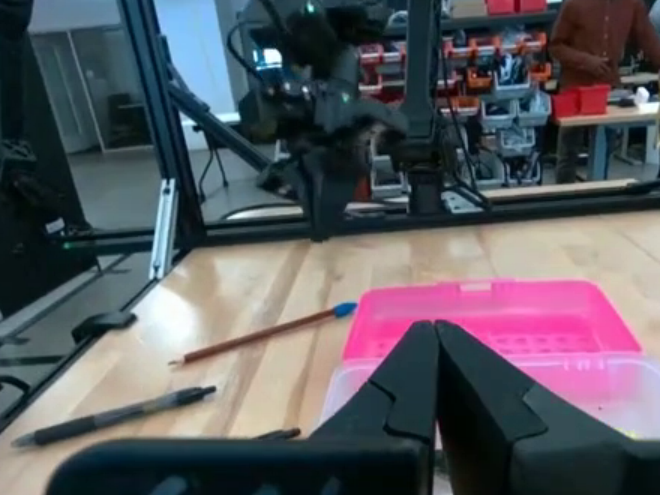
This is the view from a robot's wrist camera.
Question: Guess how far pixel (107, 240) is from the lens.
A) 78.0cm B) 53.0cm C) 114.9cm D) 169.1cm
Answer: A

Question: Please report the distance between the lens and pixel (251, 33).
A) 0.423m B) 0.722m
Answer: A

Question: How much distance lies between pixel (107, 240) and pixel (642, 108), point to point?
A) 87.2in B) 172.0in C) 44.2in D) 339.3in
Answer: A

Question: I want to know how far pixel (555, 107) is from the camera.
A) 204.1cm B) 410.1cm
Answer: A

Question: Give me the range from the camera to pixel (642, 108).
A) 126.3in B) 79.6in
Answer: B

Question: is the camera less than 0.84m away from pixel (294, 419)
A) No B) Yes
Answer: B

